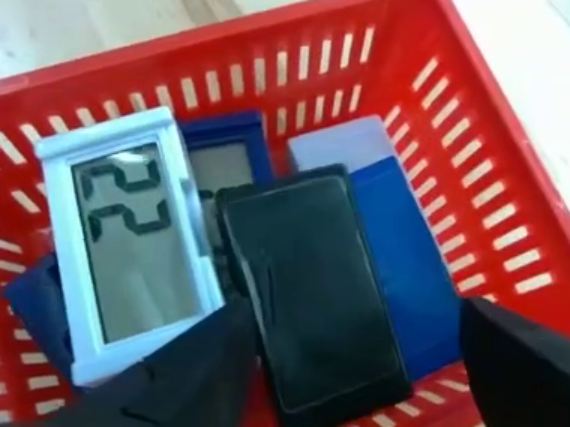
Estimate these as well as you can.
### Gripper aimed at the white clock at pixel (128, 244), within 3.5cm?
Nope

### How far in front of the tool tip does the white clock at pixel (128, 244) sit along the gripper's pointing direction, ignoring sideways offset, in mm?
Around 15mm forward.

